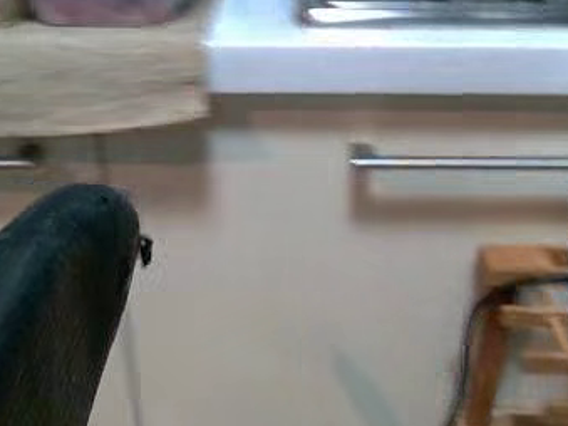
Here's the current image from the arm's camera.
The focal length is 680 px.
the cabinet handle at [486, 160] depth: 483 mm.
the surface at [376, 203] depth value: 517 mm.
more distant of the surface at [148, 421] / the surface at [27, 37]: The surface at [148, 421].
farther from viewpoint the surface at [116, 257] vs the surface at [230, 123]: The surface at [230, 123].
true distance the surface at [257, 42] to the cabinet handle at [486, 160]: 184 mm.
the surface at [257, 42] camera depth: 452 mm.
